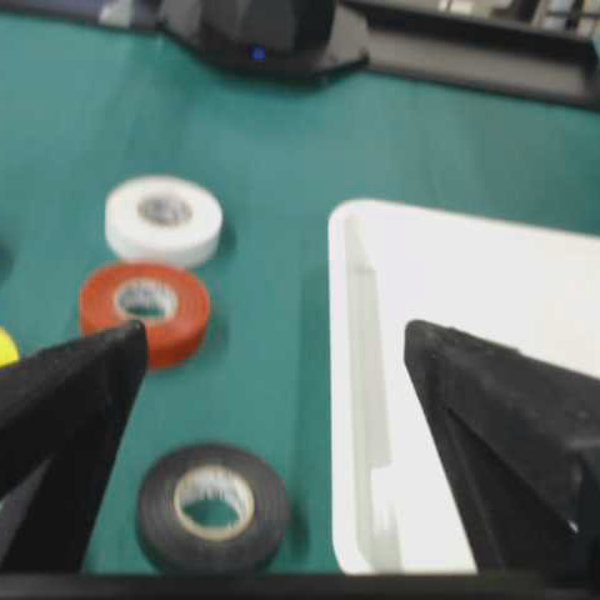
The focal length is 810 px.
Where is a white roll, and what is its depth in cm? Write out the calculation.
Location: (161, 219)
Edges: (106, 213), (220, 227)
Apparent size = sqrt((220 - 106)^2 + (227 - 213)^2) = 115 px
Physical size: about 7.3 cm
Distance = focal length * physical size / apparent size = 810 * 7.3 / 115 = 51.4 cm
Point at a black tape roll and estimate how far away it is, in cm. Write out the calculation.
Location: (203, 471)
Edges: (139, 508), (289, 508)
Apparent size = 289 - 139 = 150 px
Physical size: about 6.8 cm
Distance = focal length * physical size / apparent size = 810 * 6.8 / 150 = 36.7 cm
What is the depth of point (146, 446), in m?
0.41
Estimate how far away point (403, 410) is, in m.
0.46
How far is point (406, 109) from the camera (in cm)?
75.0
